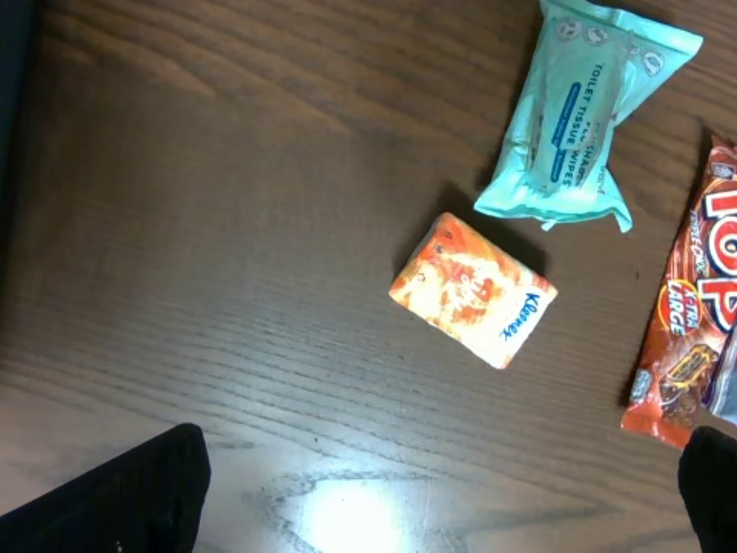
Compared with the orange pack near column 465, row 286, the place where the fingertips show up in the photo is lower.
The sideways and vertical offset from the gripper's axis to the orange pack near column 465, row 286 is 13 mm right and 45 mm down.
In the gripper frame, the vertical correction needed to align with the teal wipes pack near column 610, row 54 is 63 mm up.
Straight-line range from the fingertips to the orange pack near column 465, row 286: 164 mm.
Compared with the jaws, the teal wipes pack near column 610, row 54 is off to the right.
